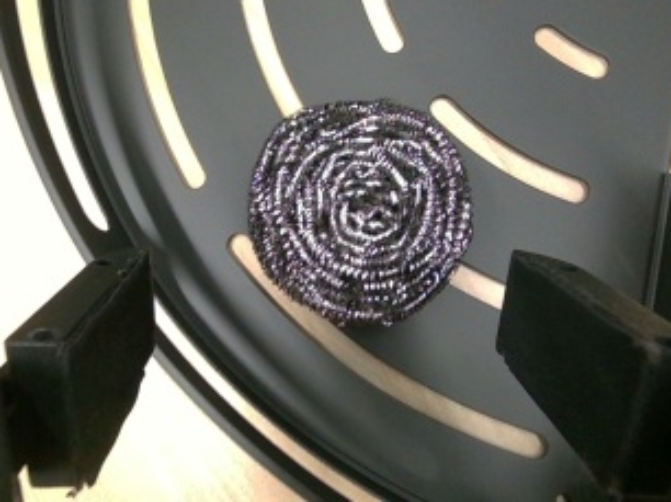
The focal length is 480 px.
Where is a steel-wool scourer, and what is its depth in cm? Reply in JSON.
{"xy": [362, 209], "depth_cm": 12.0}
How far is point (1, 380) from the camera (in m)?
0.064
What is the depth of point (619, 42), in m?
0.154
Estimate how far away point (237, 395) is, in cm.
15.9
